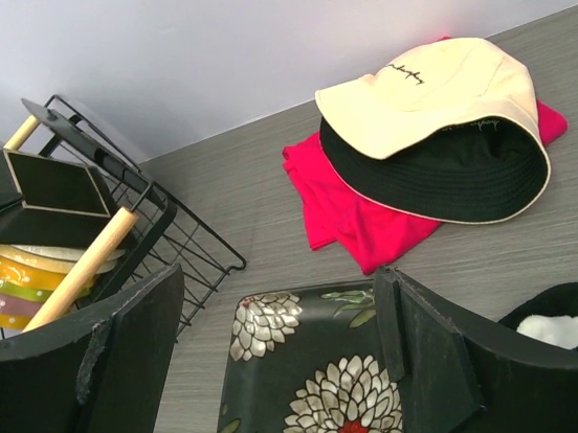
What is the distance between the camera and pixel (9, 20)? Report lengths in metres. 0.567 meters.
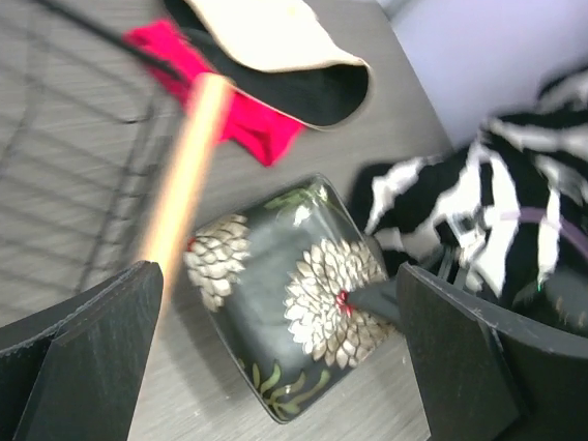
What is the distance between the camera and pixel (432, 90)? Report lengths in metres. 0.843 meters.
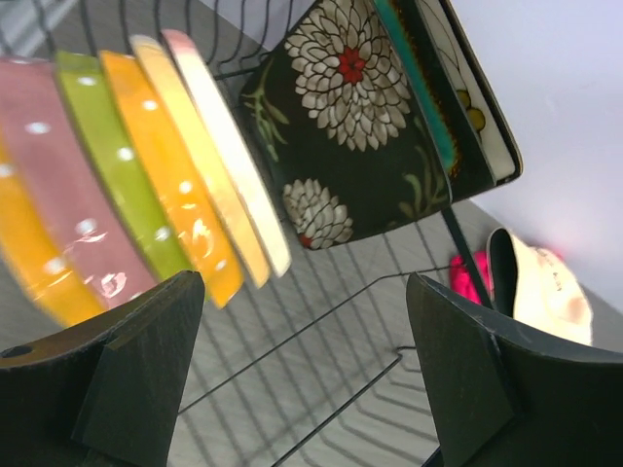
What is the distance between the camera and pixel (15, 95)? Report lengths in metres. 0.175 meters.
